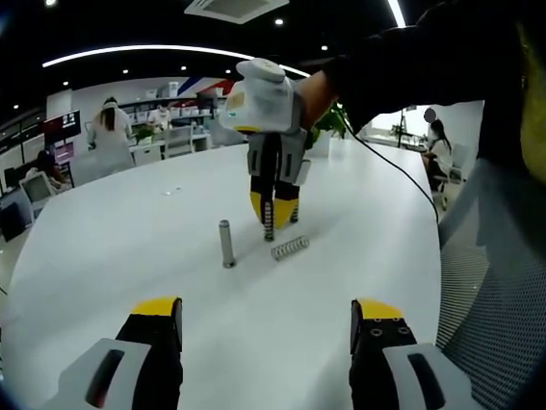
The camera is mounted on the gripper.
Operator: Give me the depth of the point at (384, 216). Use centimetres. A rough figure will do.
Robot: 35
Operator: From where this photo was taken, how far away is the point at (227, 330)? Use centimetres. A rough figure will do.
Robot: 15
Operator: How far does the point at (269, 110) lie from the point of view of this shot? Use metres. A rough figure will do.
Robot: 0.18
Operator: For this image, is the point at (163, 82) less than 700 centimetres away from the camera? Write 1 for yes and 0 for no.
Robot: 1
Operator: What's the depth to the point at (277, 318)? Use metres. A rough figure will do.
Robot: 0.17
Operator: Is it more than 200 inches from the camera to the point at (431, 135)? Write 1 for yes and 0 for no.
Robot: 0
